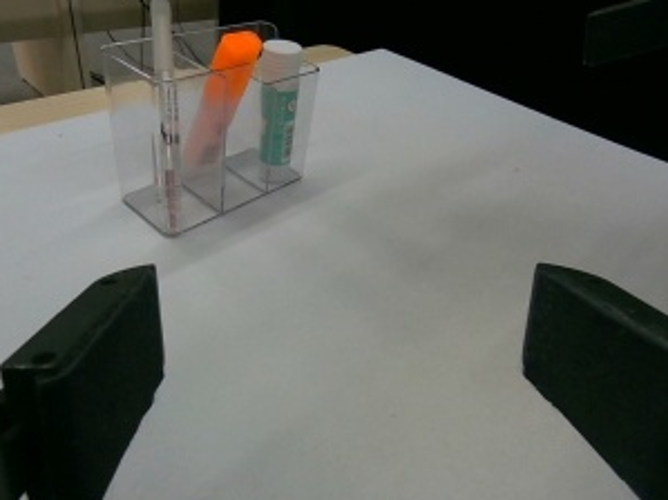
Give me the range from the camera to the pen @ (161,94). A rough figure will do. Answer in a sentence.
I'd say 0.24 m.
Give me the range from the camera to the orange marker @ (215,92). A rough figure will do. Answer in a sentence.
I'd say 0.27 m.
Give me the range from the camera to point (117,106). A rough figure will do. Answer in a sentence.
I'd say 0.28 m.
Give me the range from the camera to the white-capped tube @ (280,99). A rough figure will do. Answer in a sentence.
I'd say 0.31 m.
